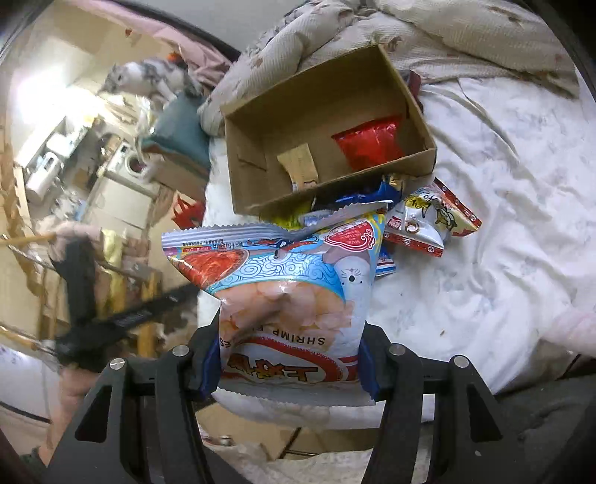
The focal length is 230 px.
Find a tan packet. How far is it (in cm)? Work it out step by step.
Pixel: (300, 167)
Edge pixels: (288, 174), (314, 162)
Span in pixels = √((314 − 288)² + (174 − 162)²) = 29 px
Real span ≈ 4.7 cm
Distance = focal length × real span / span in pixels = 230 × 4.7 / 29 = 37.3 cm
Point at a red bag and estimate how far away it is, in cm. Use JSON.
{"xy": [370, 143], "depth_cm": 26.6}
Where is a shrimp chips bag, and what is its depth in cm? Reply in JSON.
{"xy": [287, 293], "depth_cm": 8.5}
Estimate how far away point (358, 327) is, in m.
0.09
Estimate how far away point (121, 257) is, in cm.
182.6
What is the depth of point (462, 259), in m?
0.20
